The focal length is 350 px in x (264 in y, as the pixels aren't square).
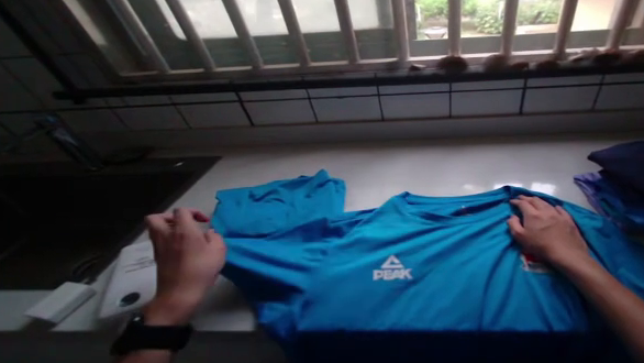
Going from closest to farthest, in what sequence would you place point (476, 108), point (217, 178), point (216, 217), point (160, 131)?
point (216, 217) < point (476, 108) < point (217, 178) < point (160, 131)

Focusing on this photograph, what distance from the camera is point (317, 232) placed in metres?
0.538

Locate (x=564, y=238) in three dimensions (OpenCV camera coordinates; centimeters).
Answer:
(30.5, 9.8, 38.8)

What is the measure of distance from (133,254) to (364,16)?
699mm

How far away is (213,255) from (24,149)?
27.36 inches

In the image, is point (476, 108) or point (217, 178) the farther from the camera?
point (217, 178)

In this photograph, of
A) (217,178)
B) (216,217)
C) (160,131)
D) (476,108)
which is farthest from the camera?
(160,131)

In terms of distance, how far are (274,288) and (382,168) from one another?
1.403ft

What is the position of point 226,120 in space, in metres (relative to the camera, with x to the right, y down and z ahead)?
(-0.205, -0.183, 0.843)

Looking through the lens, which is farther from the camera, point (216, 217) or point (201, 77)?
point (201, 77)

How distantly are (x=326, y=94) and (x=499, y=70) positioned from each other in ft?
1.175

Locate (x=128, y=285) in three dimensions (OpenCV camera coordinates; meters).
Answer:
(-0.231, 0.169, 0.516)

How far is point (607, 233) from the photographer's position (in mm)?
404

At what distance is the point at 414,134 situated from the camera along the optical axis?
2.456 ft

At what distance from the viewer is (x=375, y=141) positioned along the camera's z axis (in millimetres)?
786

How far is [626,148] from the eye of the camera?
42.8 centimetres

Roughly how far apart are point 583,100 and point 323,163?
1.926ft

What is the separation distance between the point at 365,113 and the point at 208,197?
37.9 centimetres

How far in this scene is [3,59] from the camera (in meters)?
0.826

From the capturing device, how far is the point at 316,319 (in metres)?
0.423

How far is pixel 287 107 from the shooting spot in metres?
0.779

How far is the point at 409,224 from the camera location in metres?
0.510
